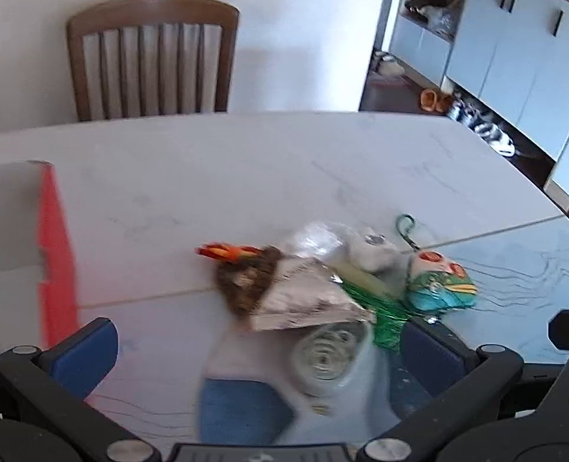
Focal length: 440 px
the brown plush toy seen at (244, 281) depth (centimeters):
37
distance from the round container seen at (326, 354) to the brown plush toy seen at (244, 281) (centimeters):
9
distance camera to the paper packet seen at (300, 301) (centimeters):
32
distance from camera to the wooden chair seen at (153, 57) (centimeters):
108
